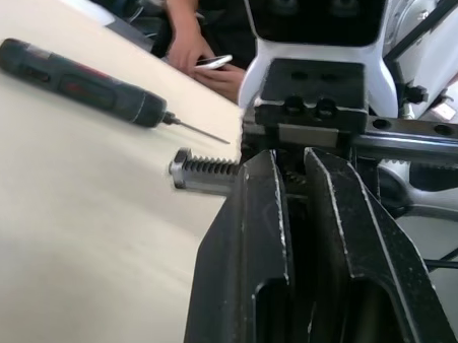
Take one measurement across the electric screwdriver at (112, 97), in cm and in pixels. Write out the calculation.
True size ≈ 3.6 cm
Opposite edges: (106, 112), (119, 81)
Size in the image = √((119 − 106)² + (112 − 81)²) = 34 px
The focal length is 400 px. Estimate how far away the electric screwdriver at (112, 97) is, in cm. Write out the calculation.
Distance = focal length × true size / size in the image = 400 × 3.6 / 34 = 42.4 cm
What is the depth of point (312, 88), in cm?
13.1
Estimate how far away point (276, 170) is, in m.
0.078
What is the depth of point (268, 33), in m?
0.136
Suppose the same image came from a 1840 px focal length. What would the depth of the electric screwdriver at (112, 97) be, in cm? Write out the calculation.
Distance = focal length × true size / size in the image = 1840 × 3.6 / 34 = 194.8 cm
